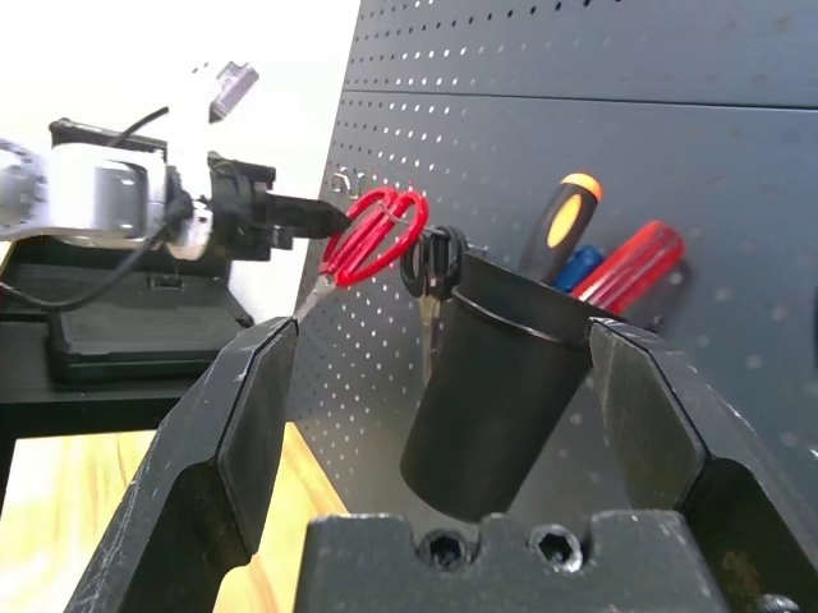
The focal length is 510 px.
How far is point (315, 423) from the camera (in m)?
0.58
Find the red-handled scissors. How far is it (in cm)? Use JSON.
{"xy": [341, 268], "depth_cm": 36.5}
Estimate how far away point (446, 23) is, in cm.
45.5
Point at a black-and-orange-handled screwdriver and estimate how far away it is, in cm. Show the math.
Position in the image: (560, 226)
Edges: (541, 215), (579, 238)
Size in pixels = √((579 - 541)² + (238 - 215)²) = 44 px
Real size ≈ 2.3 cm
Depth = focal length · real size / size in pixels = 510 · 2.3 / 44 = 26.7 cm
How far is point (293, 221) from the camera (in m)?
0.36
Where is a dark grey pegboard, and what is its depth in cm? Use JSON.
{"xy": [725, 173], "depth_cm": 24.6}
